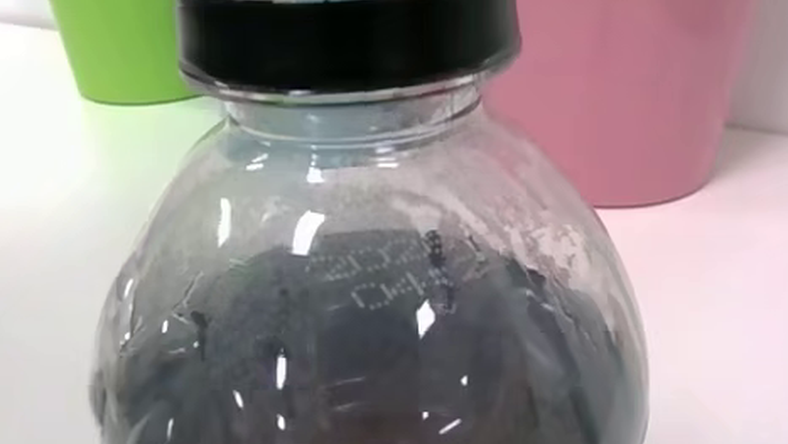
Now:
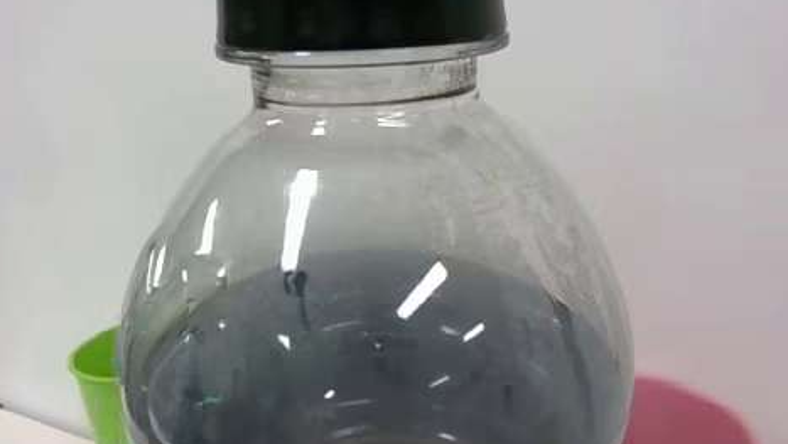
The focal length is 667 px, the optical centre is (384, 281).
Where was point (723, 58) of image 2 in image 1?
out of view
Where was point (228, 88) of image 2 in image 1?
out of view
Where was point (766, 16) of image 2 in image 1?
out of view
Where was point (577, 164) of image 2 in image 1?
out of view
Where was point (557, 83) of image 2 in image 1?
out of view
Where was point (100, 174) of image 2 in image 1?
out of view
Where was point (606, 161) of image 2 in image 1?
out of view
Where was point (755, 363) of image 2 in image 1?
out of view
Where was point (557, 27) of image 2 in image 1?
out of view
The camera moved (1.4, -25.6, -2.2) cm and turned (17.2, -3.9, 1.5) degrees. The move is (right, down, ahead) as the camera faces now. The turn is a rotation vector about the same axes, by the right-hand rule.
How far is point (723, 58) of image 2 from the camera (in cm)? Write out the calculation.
Match in image 1: out of view, so can't triangulate
Estimated depth ≈ 37.6 cm
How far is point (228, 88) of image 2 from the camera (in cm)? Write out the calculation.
Match in image 1: out of view, so can't triangulate
Estimated depth ≈ 56.5 cm
